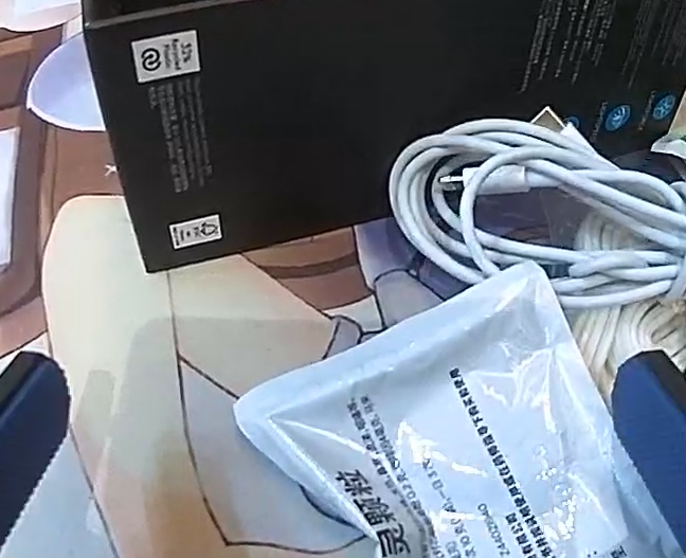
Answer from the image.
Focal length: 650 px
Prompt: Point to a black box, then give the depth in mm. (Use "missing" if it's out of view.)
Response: (400,57), 138 mm

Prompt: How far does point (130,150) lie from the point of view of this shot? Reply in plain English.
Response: I'd say 133 mm.

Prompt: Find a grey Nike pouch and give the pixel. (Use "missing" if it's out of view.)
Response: missing

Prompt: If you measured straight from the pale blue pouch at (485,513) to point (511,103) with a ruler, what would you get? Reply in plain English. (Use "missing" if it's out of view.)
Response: That's roughly 104 mm.

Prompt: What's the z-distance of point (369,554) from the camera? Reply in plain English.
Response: Its depth is about 126 mm.

